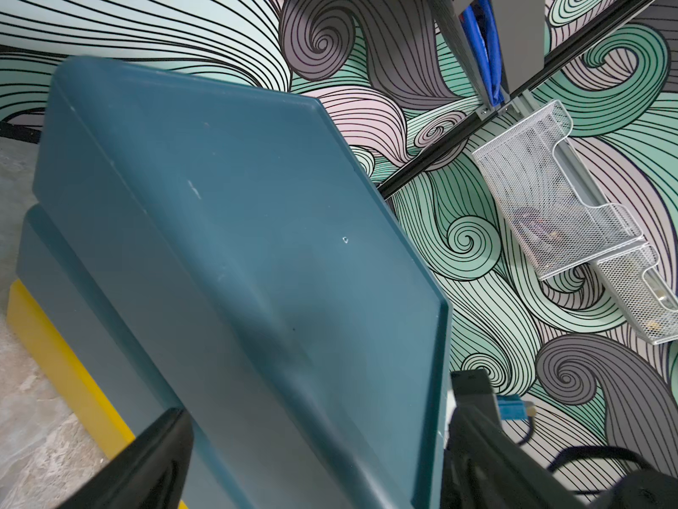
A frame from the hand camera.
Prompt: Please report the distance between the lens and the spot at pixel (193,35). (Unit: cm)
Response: Its depth is about 29.9 cm.

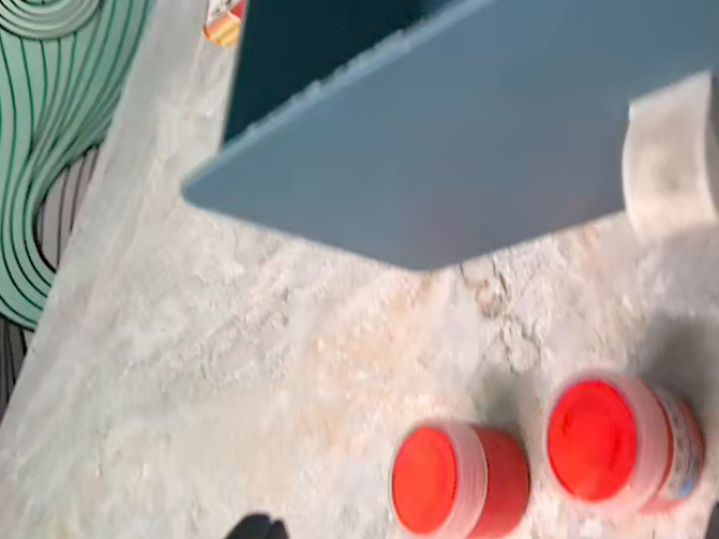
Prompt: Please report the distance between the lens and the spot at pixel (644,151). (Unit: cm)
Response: Its depth is about 9.9 cm.

